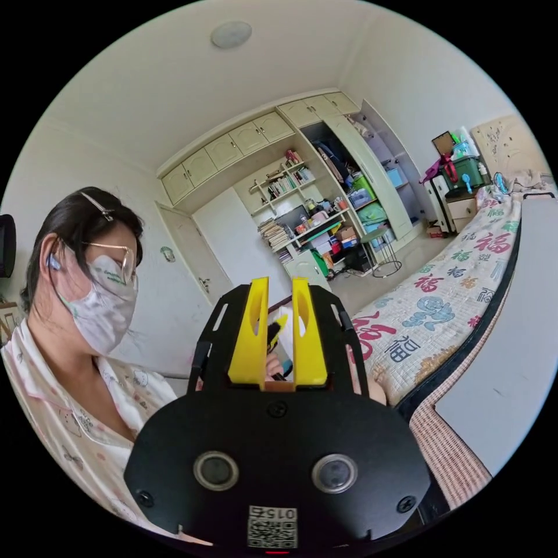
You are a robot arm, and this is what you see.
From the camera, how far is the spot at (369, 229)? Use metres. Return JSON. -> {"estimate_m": 2.40}
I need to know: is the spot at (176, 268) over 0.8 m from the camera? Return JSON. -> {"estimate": true}
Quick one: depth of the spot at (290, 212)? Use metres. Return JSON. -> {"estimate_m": 2.79}
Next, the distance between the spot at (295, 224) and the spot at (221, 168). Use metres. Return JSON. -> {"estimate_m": 1.63}
